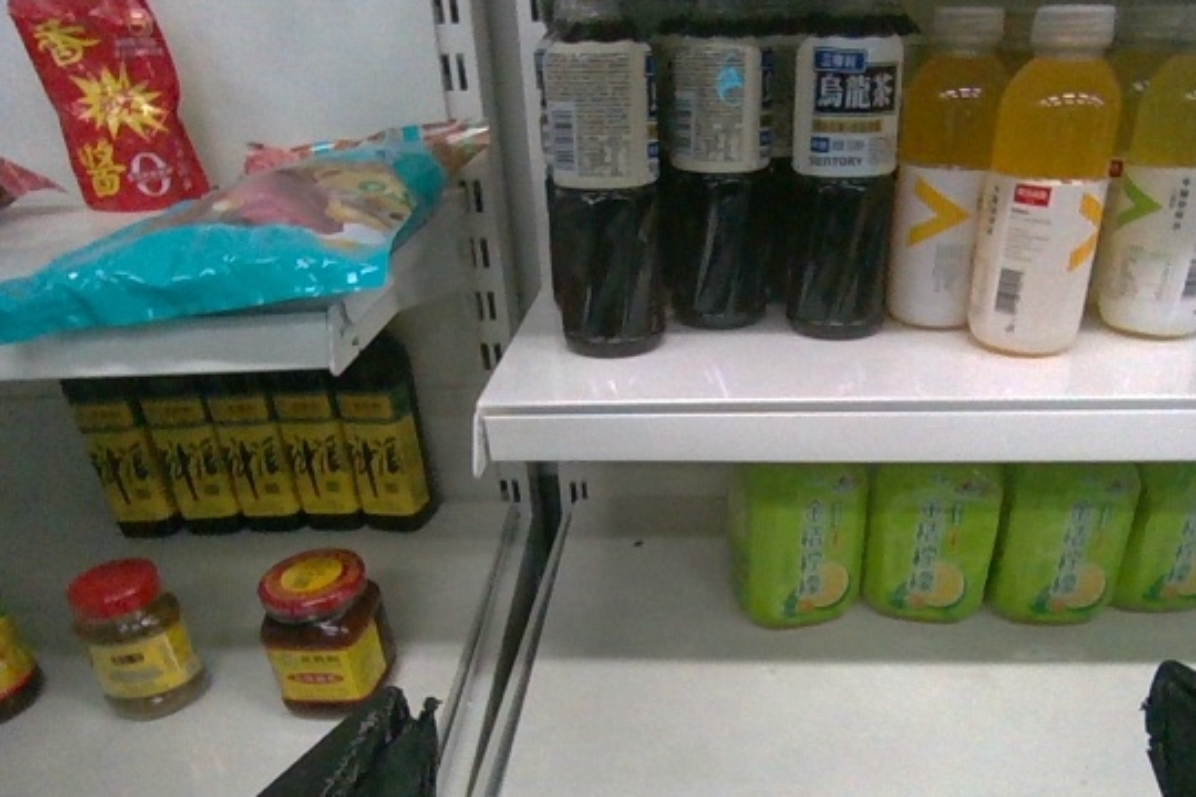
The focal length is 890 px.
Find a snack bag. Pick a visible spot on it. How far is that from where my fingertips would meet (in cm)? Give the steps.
Where the fingertips would meet: at (770, 703), depth ≈ 10.0 cm
Snack bag: at (96, 45), depth ≈ 66.2 cm
Forward = object depth - fingertip depth = 66.2 - 10.0 = 56.2 cm
Right of the fingertips ≈ -45.1 cm
Down from the fingertips ≈ -36.3 cm
Straight-line distance = √(forward² + right² + down²) = √(56.2² + (-45.1)² + (-36.3)²) = 80.7 cm
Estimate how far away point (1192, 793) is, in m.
0.092
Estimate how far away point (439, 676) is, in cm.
69.6
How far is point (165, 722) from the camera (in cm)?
65.4
